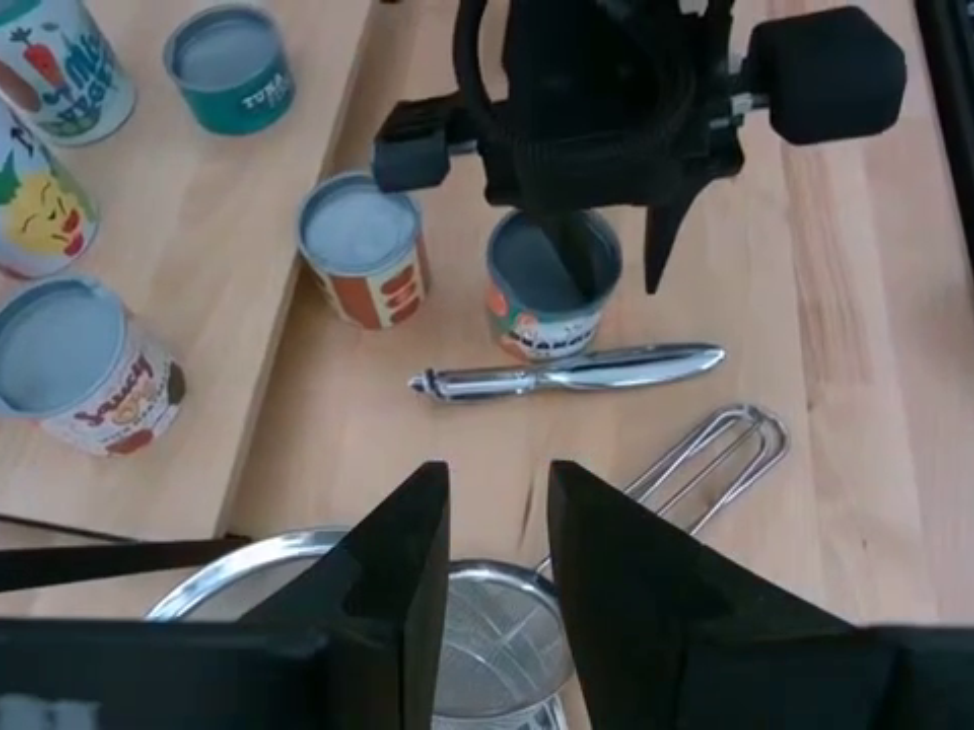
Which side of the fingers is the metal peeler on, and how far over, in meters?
0.059 meters right

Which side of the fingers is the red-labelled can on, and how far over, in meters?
0.044 meters left

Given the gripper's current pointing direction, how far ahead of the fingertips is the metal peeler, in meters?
Approx. 0.224 meters

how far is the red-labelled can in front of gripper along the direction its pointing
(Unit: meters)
Approx. 0.234 meters

